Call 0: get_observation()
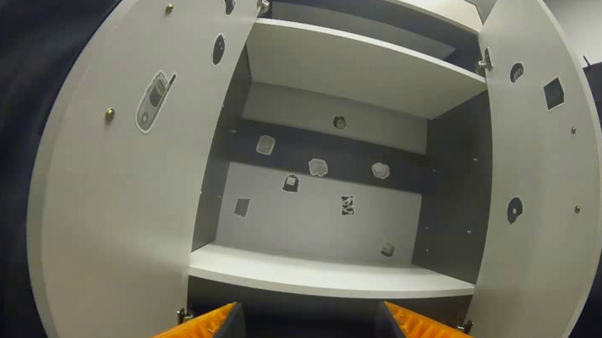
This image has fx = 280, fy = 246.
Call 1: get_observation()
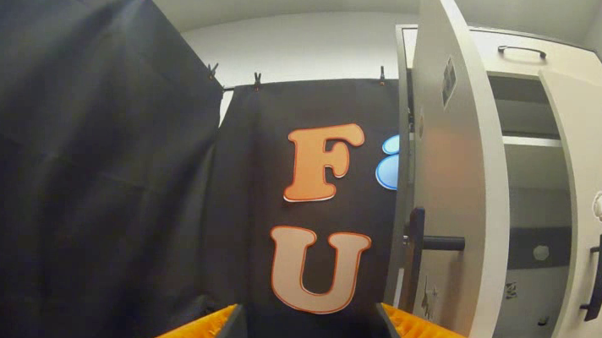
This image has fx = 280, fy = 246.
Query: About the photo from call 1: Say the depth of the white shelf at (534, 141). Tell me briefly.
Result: 331 millimeters from the camera.
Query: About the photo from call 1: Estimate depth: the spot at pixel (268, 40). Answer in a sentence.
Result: The depth is 2439 millimeters.
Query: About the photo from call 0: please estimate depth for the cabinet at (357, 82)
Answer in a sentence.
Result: The cabinet at (357, 82) sits about 580 millimeters away.
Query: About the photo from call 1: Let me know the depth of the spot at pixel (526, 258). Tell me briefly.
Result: About 448 millimeters.
